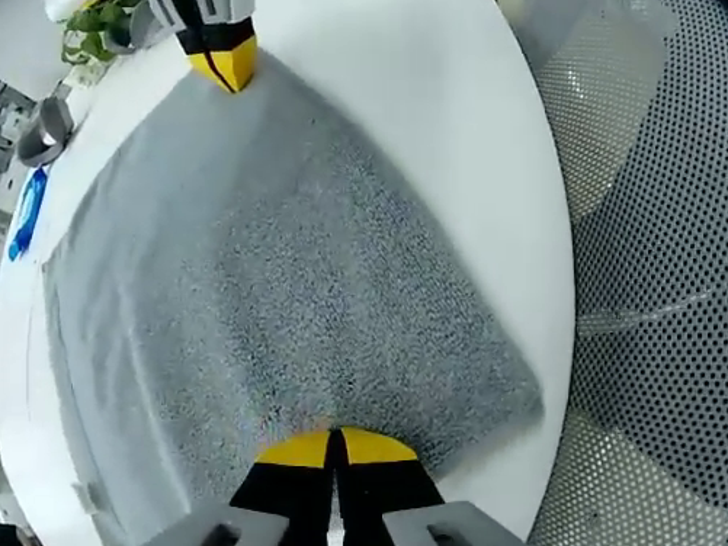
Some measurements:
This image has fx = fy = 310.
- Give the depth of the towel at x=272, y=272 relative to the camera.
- 5.6 in
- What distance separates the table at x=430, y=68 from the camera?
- 6.1 in
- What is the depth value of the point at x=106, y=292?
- 6.9 in
